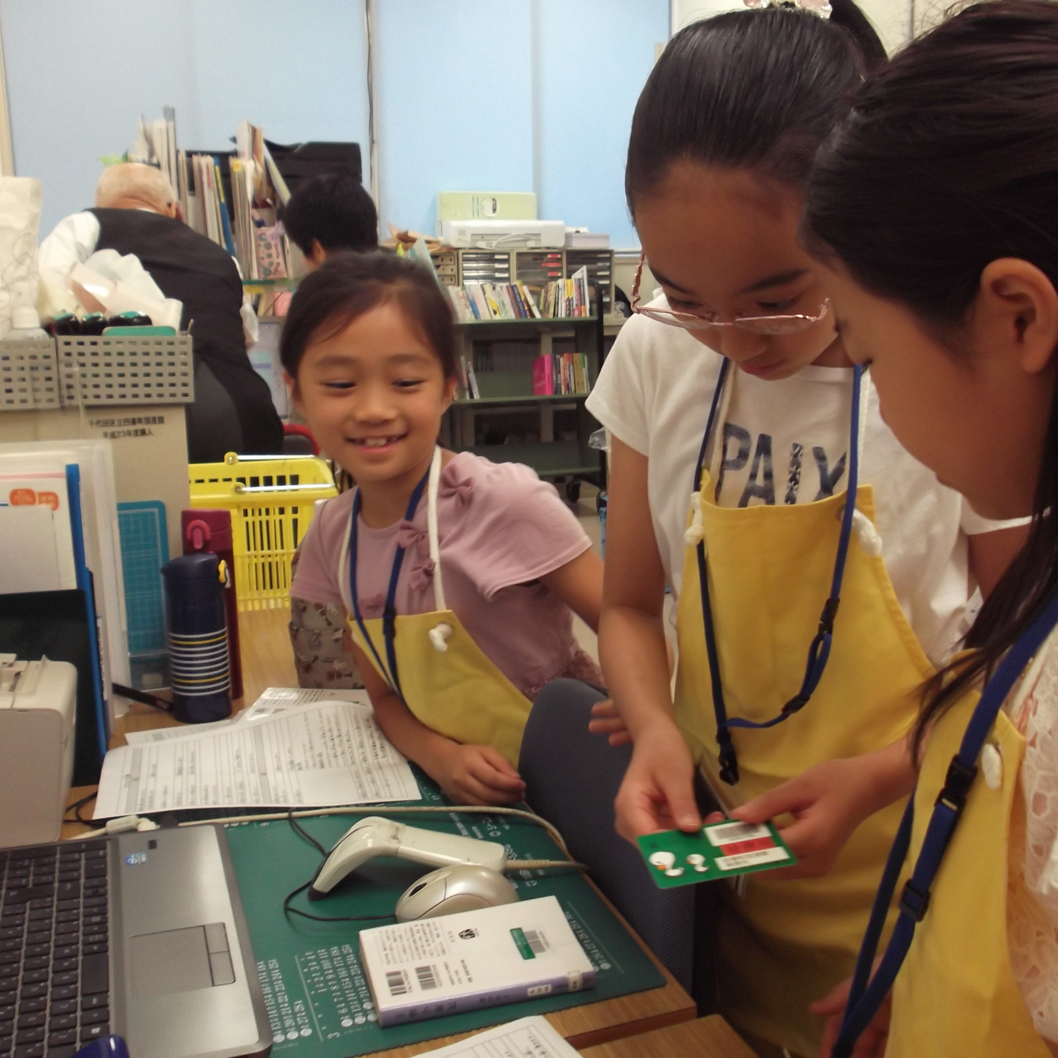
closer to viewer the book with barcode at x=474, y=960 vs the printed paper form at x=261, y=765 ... book with barcode
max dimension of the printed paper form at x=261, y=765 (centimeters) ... 29
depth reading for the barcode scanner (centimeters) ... 111
